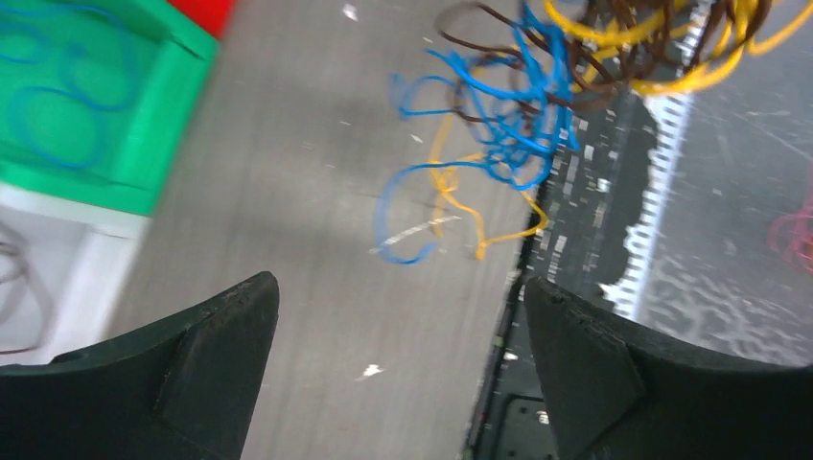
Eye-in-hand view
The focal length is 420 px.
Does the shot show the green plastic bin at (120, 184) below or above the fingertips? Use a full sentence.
The green plastic bin at (120, 184) appears above the fingertips in the shot.
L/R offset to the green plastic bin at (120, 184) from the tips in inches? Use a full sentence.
The left/right displacement of the green plastic bin relative to the tool tip is 6.5 in left.
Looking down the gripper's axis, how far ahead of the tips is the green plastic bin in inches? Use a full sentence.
Only counting the approach direction, the green plastic bin is forward of the fingertip plane by 3.7 in.
